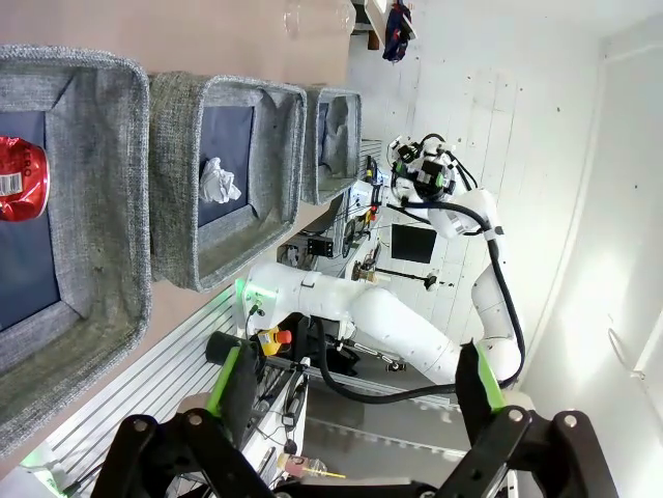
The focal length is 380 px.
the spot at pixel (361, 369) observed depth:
418 cm
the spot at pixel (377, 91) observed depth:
322 cm
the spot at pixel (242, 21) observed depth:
44 cm
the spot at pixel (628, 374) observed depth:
185 cm
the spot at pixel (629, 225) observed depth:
215 cm
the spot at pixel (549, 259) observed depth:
330 cm
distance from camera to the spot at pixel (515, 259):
341 cm
